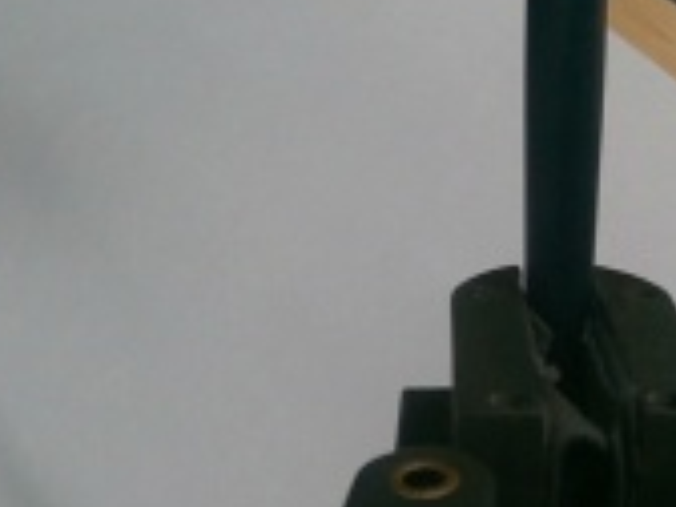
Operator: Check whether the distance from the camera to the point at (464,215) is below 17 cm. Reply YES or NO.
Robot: NO
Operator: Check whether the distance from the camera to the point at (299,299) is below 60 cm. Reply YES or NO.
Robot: YES
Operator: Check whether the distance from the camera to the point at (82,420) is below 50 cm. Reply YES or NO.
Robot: YES
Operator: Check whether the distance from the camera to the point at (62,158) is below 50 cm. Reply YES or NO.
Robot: YES
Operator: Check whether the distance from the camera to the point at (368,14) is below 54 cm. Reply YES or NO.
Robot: YES
